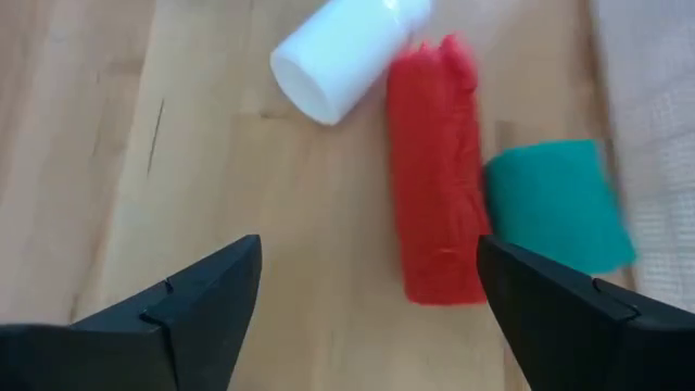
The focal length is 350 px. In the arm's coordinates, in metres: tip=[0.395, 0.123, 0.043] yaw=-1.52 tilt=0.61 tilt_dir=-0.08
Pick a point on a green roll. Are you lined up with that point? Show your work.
Green roll: at (554, 212)
Going straight down, the gripper lands at: (359, 263)
Offset right in the image ≈ 0.072 m
Offset up in the image ≈ 0.017 m
Image right, in the arm's axes = (cos(yaw), sin(yaw)) = (cos(-1.52), sin(-1.52)) = (0.051, -0.999)
Image up, in the arm's axes = (-sin(yaw), cos(yaw)) = (0.999, 0.051)
Move = offset right × image right + offset up × image up = 0.072 × (0.051, -0.999) + 0.017 × (0.999, 0.051) = (0.021, -0.071) m
Target = tip + move = (0.395, 0.123) + (0.021, -0.071) = (0.416, 0.052) m
Length of the move = √(0.021² + (-0.071)²) = 0.074 m
Lined up (within 0.02 m)? 0.074 ≥ 0.02, so no
